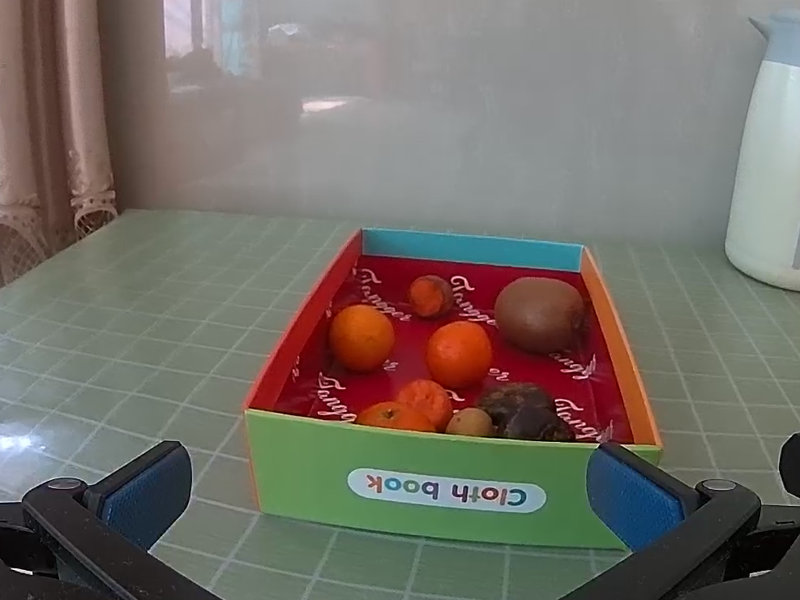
If the robot must leave behind whichever item appears nearer the bottom of the photo, which of the kiwi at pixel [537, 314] or the dark wrinkled fruit at pixel [533, 423] does it take?
the kiwi
Reading the photo as a north-up map, which of the dark wrinkled fruit at pixel [533, 423] or the kiwi would you reach first when walking in from its northern edge?
the kiwi
